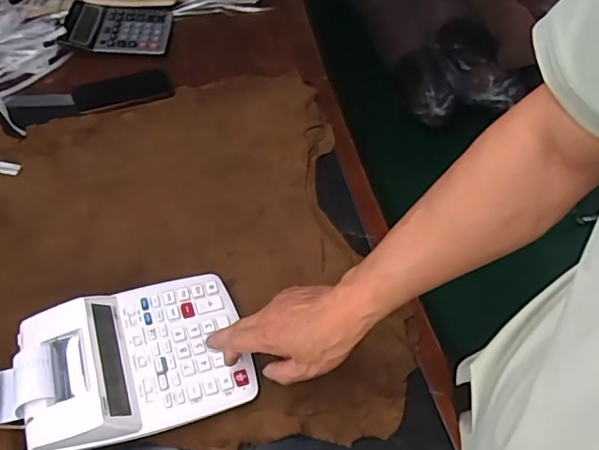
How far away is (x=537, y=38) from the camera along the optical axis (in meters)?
0.344

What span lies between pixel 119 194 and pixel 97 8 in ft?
1.606

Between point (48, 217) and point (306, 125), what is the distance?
40.9cm

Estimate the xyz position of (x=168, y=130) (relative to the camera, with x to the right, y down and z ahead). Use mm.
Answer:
(-208, -150, 818)

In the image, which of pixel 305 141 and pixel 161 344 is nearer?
pixel 161 344

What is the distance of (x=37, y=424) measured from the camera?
1.546ft

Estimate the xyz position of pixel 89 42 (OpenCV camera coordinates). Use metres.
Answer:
(-0.390, -0.339, 0.946)

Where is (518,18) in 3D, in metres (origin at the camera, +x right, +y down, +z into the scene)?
(0.745, -0.707, 1.857)

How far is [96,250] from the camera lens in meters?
0.660

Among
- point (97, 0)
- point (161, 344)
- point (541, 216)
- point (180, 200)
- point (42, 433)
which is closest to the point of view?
point (541, 216)

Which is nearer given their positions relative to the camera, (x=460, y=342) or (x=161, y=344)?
(x=161, y=344)

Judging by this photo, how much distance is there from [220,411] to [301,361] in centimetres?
11.2

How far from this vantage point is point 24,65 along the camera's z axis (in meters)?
0.897

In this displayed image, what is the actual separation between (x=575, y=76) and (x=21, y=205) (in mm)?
658

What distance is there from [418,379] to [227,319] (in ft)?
0.713

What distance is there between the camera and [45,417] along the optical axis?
47.4 centimetres

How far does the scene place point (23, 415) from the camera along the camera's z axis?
47.7cm

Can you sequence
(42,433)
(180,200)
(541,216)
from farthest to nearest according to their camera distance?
(180,200) > (42,433) > (541,216)

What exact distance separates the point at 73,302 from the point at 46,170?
0.283 metres

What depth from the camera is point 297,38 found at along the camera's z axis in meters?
1.018

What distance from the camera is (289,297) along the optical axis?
496mm

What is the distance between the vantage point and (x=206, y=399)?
517 millimetres

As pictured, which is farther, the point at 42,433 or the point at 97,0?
the point at 97,0
